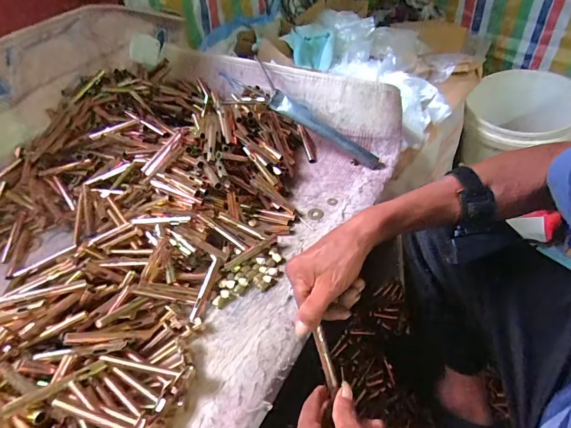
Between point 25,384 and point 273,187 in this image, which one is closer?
point 25,384

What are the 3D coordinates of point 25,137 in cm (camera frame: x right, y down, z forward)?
(-46.6, -13.8, 68.8)

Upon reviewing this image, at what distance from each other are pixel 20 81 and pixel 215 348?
0.586 meters

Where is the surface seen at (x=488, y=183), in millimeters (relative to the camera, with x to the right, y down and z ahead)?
(221, -33, 371)

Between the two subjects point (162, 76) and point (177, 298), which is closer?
point (177, 298)

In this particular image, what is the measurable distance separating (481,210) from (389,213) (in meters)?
0.104

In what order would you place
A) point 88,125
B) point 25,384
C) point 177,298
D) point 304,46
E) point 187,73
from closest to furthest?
point 25,384 < point 177,298 < point 88,125 < point 187,73 < point 304,46

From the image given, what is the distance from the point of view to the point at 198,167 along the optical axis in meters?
0.550

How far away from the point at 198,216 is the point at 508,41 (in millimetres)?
1246

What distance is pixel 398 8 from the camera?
115.7cm

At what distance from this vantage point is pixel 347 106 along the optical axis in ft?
2.121

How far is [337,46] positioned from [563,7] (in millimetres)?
713

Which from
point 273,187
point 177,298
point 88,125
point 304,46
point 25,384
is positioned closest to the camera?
point 25,384

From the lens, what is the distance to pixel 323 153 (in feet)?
2.247

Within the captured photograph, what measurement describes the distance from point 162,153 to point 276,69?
0.265 meters

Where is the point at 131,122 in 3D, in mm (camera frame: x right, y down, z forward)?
(-270, -162, 659)

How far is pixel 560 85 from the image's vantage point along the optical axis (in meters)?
1.077

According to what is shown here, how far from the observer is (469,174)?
1.255 feet

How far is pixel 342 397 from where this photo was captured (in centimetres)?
34.8

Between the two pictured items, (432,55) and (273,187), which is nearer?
(273,187)

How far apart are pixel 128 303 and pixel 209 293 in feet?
0.309

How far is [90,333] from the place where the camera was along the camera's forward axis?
0.413 m

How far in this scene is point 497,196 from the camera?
367 millimetres
